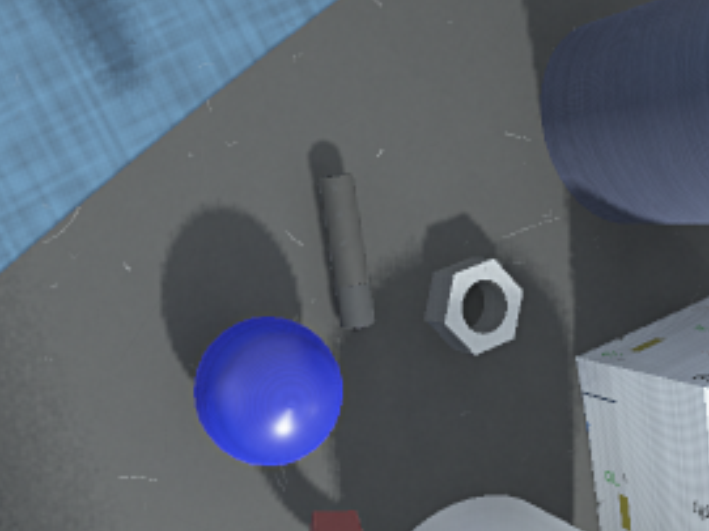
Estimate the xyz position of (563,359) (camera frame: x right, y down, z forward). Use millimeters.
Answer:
(74, 31, 274)

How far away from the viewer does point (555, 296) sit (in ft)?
0.89

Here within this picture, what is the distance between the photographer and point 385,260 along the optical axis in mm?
246

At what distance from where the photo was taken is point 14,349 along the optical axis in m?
0.20

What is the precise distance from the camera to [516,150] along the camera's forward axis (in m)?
0.26

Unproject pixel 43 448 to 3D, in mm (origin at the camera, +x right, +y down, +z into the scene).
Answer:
(-86, 51, 208)

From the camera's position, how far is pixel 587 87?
9.62 inches

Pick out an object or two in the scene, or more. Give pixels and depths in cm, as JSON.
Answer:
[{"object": "nut", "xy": [493, 315], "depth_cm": 25.4}, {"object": "battery", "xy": [346, 252], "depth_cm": 23.0}, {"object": "ball", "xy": [268, 391], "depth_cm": 19.2}]

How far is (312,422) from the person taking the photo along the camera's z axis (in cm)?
19.8

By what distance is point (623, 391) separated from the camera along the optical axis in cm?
25.4

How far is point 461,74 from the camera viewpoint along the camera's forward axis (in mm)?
256

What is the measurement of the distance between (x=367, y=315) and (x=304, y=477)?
53mm
